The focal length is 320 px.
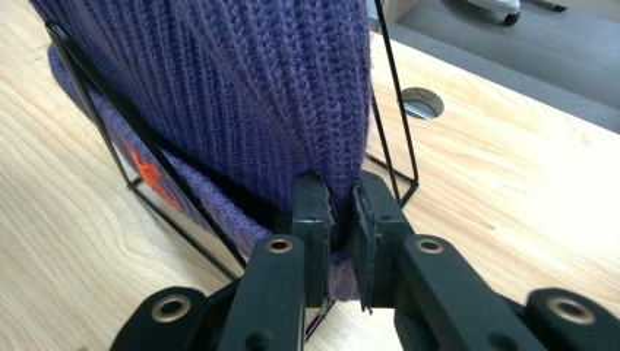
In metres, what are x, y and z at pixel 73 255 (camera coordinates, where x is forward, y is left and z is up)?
(0.234, 0.175, -0.060)

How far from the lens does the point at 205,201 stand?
13.3 centimetres

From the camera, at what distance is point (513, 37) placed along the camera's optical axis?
1.41m

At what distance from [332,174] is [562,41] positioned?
1812 millimetres

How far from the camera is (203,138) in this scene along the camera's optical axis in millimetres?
124

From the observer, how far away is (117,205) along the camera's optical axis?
0.26 m

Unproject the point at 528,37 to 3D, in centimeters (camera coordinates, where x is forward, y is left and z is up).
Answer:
(141.8, -98.6, 62.0)

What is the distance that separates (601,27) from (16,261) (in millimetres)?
2130

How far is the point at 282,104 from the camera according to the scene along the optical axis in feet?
0.27

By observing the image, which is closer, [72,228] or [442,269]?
[442,269]

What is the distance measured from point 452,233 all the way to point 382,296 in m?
0.20

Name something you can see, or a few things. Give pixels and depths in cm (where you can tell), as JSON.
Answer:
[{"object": "knit", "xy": [334, 126], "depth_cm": 8.5}, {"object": "stand", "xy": [398, 94]}]

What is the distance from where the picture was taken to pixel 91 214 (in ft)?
0.83

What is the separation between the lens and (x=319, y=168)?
9.5 centimetres

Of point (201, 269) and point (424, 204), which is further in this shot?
point (424, 204)

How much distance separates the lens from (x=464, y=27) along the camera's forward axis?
1.46 metres

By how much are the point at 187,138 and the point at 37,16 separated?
1.536ft

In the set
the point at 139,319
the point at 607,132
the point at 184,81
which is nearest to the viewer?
the point at 139,319
